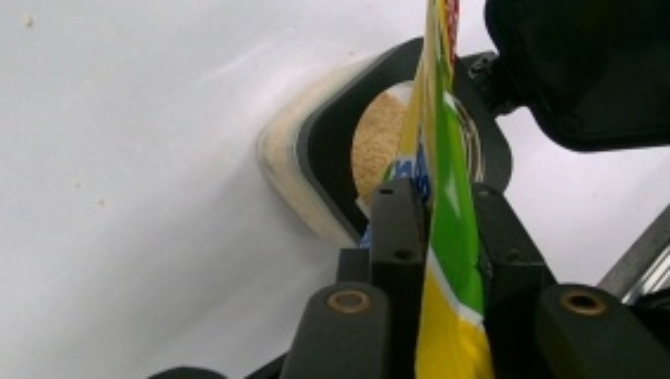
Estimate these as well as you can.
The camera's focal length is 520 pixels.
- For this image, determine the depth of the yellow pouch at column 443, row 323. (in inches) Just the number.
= 3.0
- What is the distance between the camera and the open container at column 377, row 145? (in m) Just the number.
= 0.189
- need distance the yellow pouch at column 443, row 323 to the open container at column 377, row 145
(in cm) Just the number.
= 11.9
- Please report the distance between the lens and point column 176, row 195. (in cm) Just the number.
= 24.2
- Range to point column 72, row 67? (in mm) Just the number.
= 224
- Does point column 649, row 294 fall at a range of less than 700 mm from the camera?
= No
